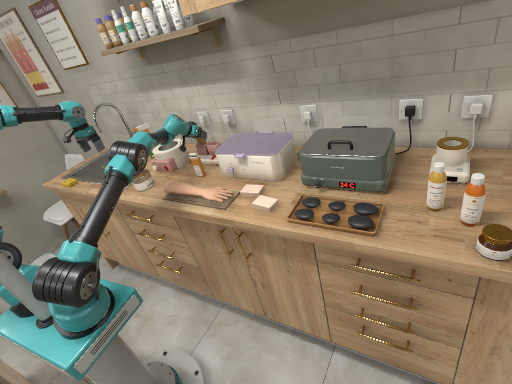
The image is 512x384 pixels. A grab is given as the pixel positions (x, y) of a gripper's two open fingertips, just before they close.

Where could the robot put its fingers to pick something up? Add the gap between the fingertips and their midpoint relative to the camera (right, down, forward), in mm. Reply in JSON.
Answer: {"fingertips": [[422, 174], [453, 172]], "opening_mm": 78, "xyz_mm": [534, -55, 865]}

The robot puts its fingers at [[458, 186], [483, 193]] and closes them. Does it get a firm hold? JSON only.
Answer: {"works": false, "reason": "slips"}

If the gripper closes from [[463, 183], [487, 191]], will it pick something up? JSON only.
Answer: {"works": true}

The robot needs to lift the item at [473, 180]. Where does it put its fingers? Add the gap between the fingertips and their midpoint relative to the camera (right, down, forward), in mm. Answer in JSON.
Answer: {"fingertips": [[466, 183], [486, 188]], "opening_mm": 47, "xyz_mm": [586, -17, 783]}

